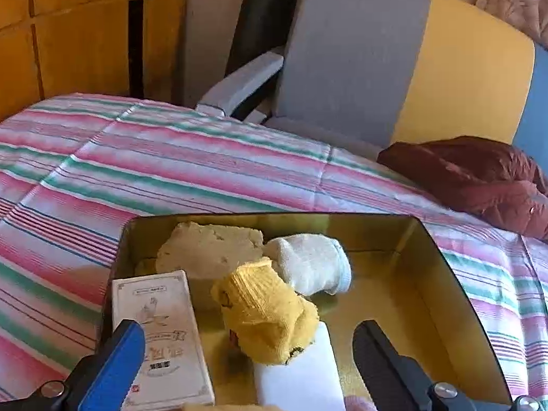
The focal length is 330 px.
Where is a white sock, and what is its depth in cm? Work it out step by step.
Position in the image: (310, 263)
Opposite edges: (305, 233), (312, 295)
Apparent size = sqrt((312 - 305)^2 + (295 - 233)^2) = 62 px
Physical size: about 5.1 cm
Distance from the camera = focal length * physical size / apparent size = 330 * 5.1 / 62 = 27.1 cm
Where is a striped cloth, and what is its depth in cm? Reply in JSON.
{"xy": [18, 234], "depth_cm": 28.2}
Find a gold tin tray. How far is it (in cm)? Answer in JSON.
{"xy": [439, 287], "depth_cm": 25.3}
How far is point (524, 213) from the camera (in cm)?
34.5
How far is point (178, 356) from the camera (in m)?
0.17
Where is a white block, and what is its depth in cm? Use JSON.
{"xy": [302, 380], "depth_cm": 20.0}
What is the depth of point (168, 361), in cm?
16.6
